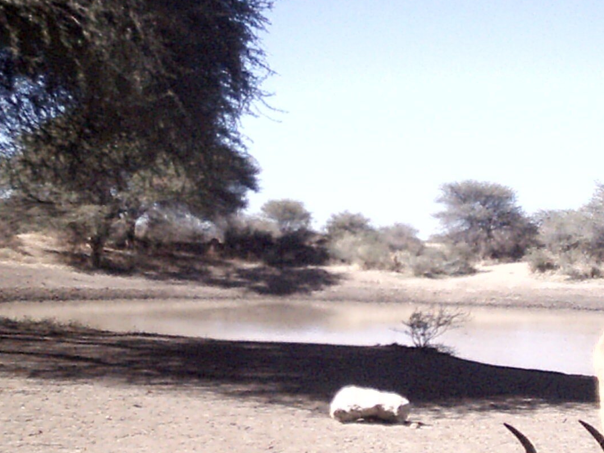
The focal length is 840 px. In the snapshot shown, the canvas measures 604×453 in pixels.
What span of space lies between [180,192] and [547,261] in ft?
33.2

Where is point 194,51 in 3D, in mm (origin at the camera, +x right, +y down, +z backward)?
(-1475, -2369, -11479)

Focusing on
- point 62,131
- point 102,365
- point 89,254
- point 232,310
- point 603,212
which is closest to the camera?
point 102,365

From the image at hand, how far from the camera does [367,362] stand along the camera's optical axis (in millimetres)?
12180

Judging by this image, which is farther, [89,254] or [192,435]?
[89,254]

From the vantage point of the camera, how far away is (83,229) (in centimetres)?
2852

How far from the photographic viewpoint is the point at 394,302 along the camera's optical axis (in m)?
26.2

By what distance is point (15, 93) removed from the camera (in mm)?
11318

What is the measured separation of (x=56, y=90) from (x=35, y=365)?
3.71m

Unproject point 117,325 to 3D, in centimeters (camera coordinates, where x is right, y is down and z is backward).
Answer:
(-391, 210, -1761)

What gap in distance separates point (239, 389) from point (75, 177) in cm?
545

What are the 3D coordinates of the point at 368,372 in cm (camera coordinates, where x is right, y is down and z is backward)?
(89, 197, -1129)

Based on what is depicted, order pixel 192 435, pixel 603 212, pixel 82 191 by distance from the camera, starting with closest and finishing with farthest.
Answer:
pixel 192 435 → pixel 82 191 → pixel 603 212

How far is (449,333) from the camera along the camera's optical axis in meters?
19.2

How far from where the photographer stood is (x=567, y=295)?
2152cm

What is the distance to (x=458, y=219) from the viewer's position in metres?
32.1

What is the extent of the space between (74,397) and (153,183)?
9.44 metres

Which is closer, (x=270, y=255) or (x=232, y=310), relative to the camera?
(x=232, y=310)

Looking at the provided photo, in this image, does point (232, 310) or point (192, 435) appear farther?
point (232, 310)

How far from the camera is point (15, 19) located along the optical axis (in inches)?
378

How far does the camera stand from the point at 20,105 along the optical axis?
11399 mm

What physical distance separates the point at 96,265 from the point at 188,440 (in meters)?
22.9

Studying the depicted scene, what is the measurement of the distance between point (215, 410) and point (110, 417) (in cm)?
117
